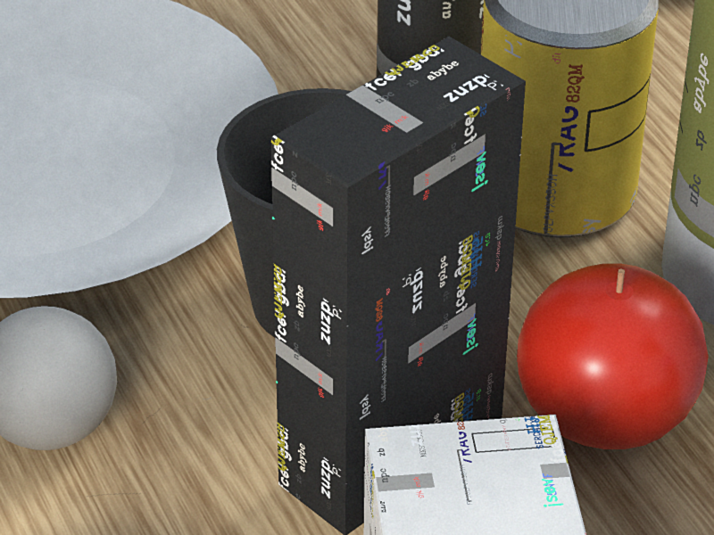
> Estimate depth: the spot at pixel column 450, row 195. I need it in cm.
Somewhere near 79.8 cm.
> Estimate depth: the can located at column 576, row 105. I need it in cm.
Somewhere near 94.7 cm.
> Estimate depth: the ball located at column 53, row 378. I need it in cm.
Somewhere near 86.1 cm.
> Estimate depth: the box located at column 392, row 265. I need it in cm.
Somewhere near 79.3 cm.
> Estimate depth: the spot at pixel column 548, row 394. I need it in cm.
Somewhere near 87.0 cm.
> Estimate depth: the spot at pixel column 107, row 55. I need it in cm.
Somewhere near 108.7 cm.
